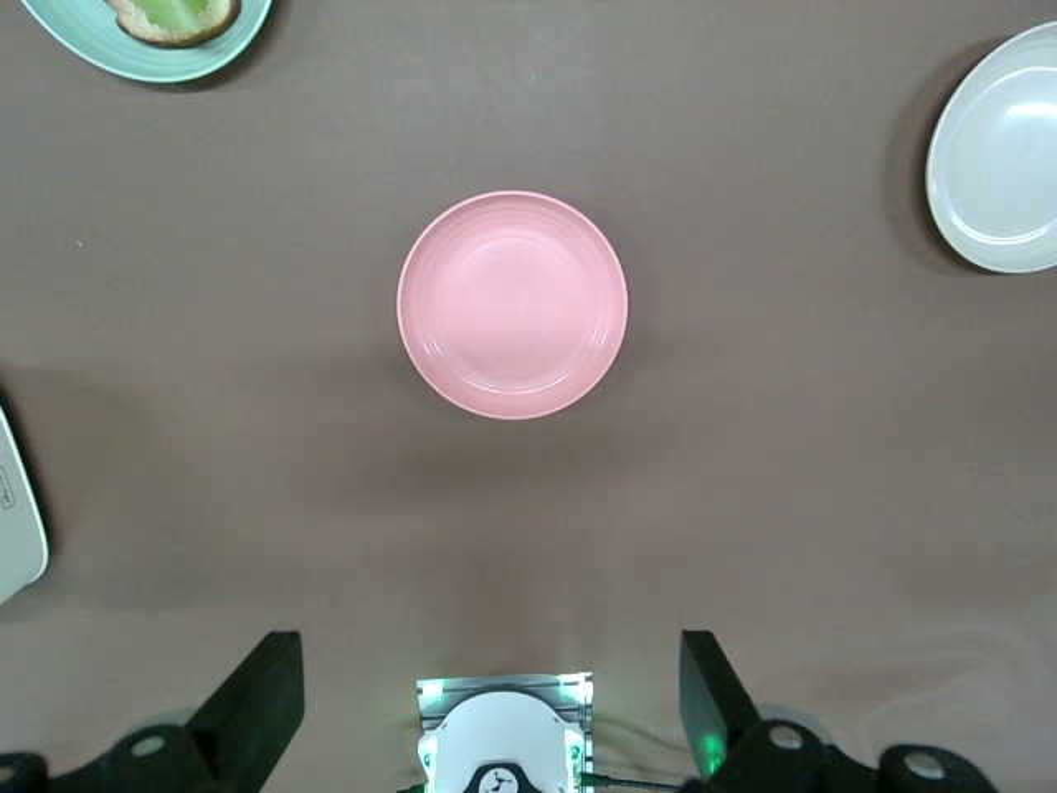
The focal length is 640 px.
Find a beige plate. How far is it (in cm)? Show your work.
Position in the image: (1000, 157)
Endpoints: (990, 52), (990, 271)
Apparent span = 271 - 52 = 219 px
Actual span ≈ 17.7 cm
Distance = focal length * actual span / apparent span = 640 * 17.7 / 219 = 51.7 cm
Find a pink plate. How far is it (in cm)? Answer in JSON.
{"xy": [514, 304], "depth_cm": 57.2}
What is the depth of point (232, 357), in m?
0.576
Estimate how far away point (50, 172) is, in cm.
52.0
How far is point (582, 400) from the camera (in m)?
0.605
